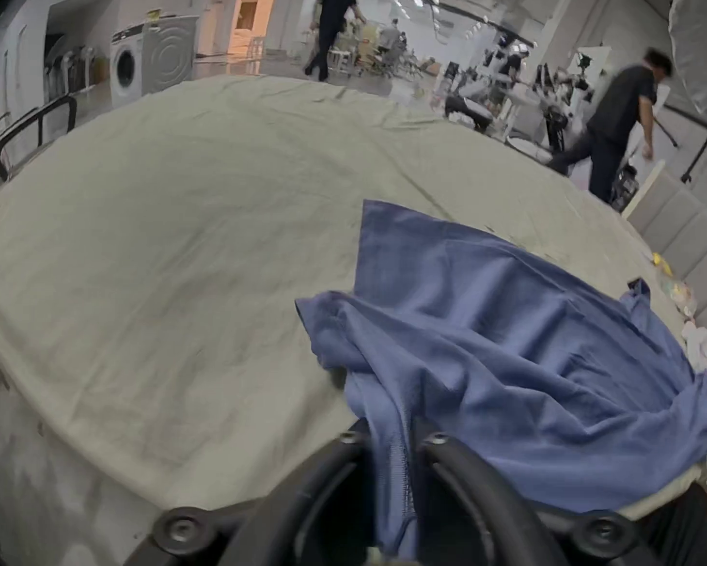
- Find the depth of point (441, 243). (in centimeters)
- 27.0 cm
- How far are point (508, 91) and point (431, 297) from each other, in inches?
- 167.1 in
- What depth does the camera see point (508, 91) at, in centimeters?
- 281.7 cm
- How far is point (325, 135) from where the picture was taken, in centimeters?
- 43.9 cm
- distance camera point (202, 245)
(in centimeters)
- 22.1 cm
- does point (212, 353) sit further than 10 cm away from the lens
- yes
